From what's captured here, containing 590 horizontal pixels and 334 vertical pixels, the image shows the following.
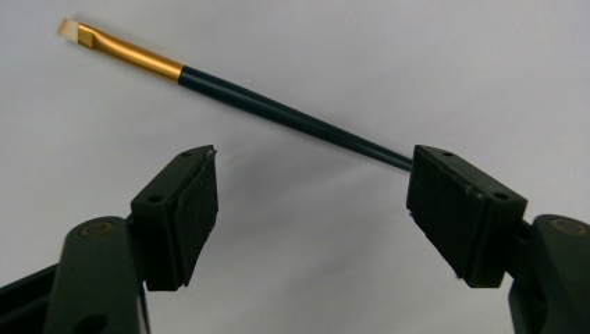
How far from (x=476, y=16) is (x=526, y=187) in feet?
0.277

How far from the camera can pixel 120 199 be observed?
0.121 meters

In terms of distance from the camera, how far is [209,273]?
134 mm

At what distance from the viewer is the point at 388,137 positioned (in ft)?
0.426

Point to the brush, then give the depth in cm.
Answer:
(237, 95), 11.3 cm

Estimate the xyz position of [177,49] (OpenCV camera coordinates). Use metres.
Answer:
(-0.043, -0.044, 0.111)

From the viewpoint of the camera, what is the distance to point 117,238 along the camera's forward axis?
0.208ft

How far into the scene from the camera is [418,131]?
131 millimetres

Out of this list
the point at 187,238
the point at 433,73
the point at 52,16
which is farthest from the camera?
the point at 433,73

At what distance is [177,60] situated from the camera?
11.2 centimetres

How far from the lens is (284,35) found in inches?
4.52

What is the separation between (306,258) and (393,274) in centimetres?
4.5

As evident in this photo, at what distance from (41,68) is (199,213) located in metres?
0.083

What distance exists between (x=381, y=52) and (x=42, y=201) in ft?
0.480

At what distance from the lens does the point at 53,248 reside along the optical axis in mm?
122

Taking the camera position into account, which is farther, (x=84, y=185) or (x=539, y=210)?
(x=539, y=210)

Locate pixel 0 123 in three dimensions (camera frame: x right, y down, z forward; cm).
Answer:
(-10.7, -1.6, 10.9)

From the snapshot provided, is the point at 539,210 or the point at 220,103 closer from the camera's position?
the point at 220,103
